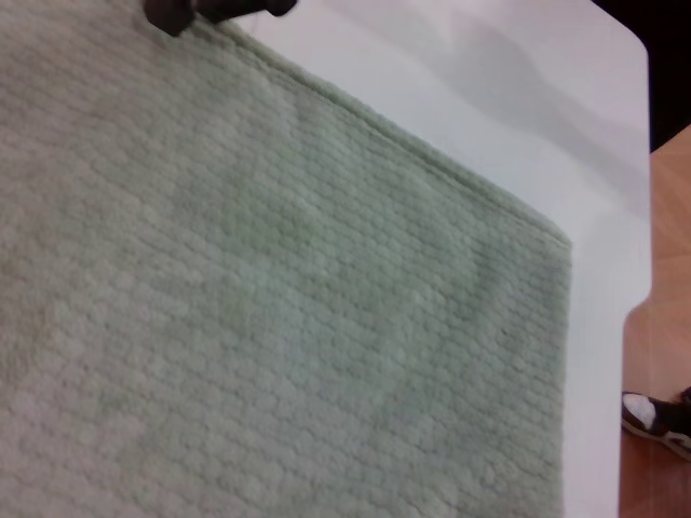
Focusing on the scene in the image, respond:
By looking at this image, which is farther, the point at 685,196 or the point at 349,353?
the point at 685,196

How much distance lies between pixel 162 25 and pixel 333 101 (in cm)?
10.0

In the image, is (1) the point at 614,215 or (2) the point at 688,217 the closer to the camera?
(1) the point at 614,215

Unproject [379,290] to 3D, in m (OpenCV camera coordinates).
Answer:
(0.020, 0.014, 0.319)

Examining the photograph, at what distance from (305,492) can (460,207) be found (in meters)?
0.198

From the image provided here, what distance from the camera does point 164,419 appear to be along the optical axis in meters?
0.240

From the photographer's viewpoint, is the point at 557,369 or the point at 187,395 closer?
the point at 187,395

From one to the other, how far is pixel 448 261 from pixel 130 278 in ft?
0.547

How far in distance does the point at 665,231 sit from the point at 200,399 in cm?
199.3

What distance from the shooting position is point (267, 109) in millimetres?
353

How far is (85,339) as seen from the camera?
0.796ft

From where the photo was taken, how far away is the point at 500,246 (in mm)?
380

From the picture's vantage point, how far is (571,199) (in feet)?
1.535

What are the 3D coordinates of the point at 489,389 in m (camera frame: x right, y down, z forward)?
(0.073, 0.062, 0.319)

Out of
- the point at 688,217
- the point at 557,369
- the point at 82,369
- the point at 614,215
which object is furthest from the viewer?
the point at 688,217

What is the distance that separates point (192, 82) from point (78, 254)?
0.122m

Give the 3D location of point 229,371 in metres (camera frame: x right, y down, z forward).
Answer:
(-0.043, 0.044, 0.262)

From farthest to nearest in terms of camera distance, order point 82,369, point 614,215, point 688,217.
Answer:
point 688,217 → point 614,215 → point 82,369

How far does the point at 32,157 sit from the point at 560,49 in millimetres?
483

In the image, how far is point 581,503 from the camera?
318 mm

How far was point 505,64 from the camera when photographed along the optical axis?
0.534 metres

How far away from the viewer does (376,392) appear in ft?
0.945

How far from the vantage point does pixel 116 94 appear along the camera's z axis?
31.1 centimetres
